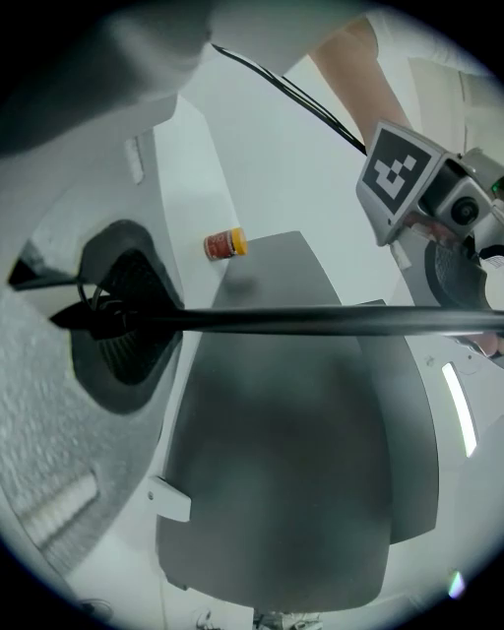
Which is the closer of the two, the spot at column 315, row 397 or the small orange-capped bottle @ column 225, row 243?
spot at column 315, row 397
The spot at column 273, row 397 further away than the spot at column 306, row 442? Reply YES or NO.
YES
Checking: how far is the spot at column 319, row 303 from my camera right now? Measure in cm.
23.0
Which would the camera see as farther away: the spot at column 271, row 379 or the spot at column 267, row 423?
spot at column 271, row 379
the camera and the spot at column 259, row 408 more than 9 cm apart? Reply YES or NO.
YES
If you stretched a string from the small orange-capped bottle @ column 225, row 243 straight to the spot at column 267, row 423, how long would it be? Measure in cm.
30.9
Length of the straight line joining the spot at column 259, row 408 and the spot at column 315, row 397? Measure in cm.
6.5
